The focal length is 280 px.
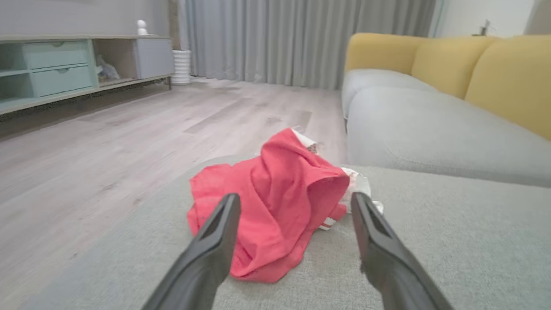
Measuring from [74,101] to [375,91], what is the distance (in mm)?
2258

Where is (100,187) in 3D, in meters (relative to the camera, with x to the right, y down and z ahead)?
(-0.670, 0.127, 1.091)

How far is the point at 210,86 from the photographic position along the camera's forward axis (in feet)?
10.782

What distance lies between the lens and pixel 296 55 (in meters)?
3.582

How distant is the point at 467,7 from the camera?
7.444 ft

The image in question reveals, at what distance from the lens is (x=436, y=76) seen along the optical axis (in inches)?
73.91

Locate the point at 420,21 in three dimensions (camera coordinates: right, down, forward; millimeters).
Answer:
(1667, -1537, 3193)

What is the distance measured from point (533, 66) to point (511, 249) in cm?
111.1

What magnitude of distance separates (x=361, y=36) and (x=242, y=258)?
285.8cm

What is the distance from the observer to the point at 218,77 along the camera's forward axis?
385.4 cm

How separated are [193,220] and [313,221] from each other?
11.3 centimetres

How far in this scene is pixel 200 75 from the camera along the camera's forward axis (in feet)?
12.759

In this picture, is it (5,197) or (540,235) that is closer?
(540,235)

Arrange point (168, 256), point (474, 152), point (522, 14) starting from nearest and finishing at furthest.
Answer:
point (168, 256), point (474, 152), point (522, 14)

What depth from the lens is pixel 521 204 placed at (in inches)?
13.33

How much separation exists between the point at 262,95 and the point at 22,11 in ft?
6.095

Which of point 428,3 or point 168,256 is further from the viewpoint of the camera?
point 428,3

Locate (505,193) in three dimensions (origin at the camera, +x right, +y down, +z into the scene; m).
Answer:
(0.333, 0.055, 0.369)

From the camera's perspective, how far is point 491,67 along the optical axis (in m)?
1.266

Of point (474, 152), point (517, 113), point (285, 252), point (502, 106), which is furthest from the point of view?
point (502, 106)

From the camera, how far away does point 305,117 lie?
7.262ft

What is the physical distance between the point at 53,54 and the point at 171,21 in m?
1.576

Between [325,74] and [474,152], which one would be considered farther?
[325,74]
